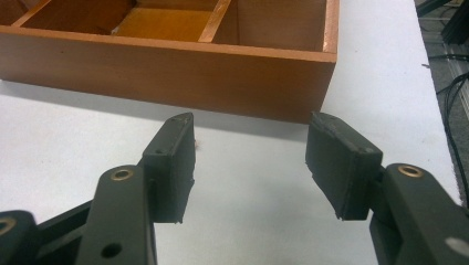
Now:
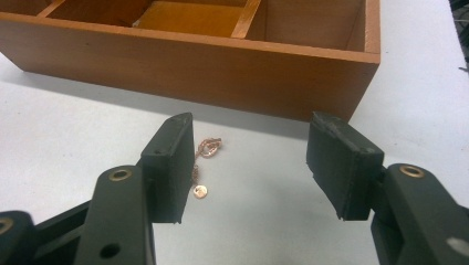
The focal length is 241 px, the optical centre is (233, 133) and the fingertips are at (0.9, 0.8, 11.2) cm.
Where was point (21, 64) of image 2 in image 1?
out of view
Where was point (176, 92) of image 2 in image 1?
[153, 96]
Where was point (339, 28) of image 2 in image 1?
[306, 30]
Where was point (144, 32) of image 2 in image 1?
[116, 39]
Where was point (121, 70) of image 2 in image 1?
[97, 76]
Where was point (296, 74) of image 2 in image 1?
[262, 75]
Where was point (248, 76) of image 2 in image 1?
[218, 78]
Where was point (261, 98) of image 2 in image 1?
[233, 99]
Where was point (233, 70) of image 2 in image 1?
[203, 72]
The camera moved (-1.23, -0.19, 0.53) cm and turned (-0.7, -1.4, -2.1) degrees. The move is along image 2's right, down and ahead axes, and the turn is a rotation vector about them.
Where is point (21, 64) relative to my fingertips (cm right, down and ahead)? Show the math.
Match in image 1: out of view, so can't triangulate
Estimated depth ≈ 19.1 cm
Right of the camera ≈ -17.0 cm
Down from the camera ≈ -5.5 cm
From the fingertips = (right, down, depth) − fingertips = (-17.0, -5.5, 19.1) − (0.9, 0.8, 11.2) = (-17.9, -6.3, 7.9) cm
Would the fingertips close on that exact spot? no
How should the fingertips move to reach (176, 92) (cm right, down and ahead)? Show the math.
Match in image 1: (153, 96)
Lens distortion: small
With the camera's turn undone = (153, 96) rotated by (0.7, 1.4, 2.1) degrees = (161, 90)
Shift in x = 161 − 176 = -15 px
Pixels from centre = 161 − 233 = -72 px
Depth = (focal length × move right − pixels from centre × move ahead) / shift = (241 × (-1.23) − (-72) × 0.53) / (-15) = (-296.43 − (-38.16)) / (-15) = -258.27 / (-15) = 17.2 cm
Right of the camera = (x − centre x) × depth / focal length = (176 − 233) × 17.2 / 241 = -4.1 cm
Down from the camera = (y − centre y) × depth / focal length = (92 − 133) × 17.2 / 241 = -2.9 cm
From the fingertips = (right, down, depth) − fingertips = (-4.1, -2.9, 17.2) − (0.9, 0.8, 11.2) = (-5.0, -3.7, 6.0) cm
Would the fingertips close on that exact spot? no
